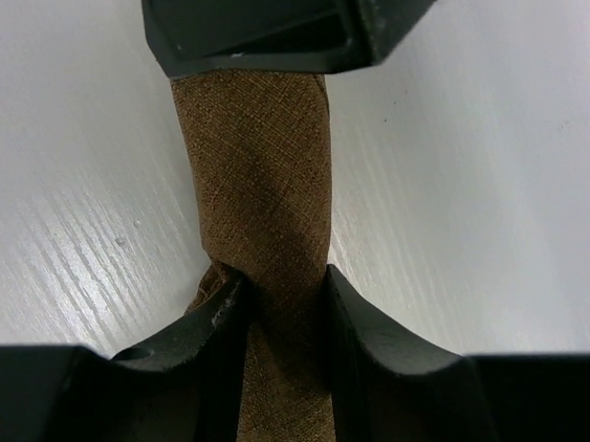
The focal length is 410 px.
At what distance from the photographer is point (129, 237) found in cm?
14.2

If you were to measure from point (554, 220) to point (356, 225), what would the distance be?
95mm

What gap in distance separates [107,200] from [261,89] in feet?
0.212

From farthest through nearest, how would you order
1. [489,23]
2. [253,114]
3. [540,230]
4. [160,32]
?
[540,230] → [489,23] → [253,114] → [160,32]

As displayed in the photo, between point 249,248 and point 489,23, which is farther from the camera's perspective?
point 489,23

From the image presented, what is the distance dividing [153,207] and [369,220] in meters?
0.081

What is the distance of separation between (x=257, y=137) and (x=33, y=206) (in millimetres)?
78

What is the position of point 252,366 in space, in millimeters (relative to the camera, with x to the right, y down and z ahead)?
(-14, 48, 135)

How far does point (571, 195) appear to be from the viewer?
0.184m

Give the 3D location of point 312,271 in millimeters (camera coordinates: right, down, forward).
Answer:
(6, 16, 133)

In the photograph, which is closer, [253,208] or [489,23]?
[253,208]

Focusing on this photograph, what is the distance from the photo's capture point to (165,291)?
0.485 ft

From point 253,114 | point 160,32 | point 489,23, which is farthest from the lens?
point 489,23

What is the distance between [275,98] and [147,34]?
39 millimetres

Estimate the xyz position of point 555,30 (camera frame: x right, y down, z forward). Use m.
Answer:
(0.107, -0.078, 0.169)

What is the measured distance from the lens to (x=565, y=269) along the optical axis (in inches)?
7.49

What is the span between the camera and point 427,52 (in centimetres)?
15.7

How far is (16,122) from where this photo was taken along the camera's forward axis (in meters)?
0.127

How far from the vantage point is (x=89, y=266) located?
5.51 inches

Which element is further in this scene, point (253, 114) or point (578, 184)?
point (578, 184)

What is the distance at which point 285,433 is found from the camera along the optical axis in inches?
5.43

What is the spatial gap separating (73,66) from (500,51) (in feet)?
0.520

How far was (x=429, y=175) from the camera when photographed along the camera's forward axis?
166mm
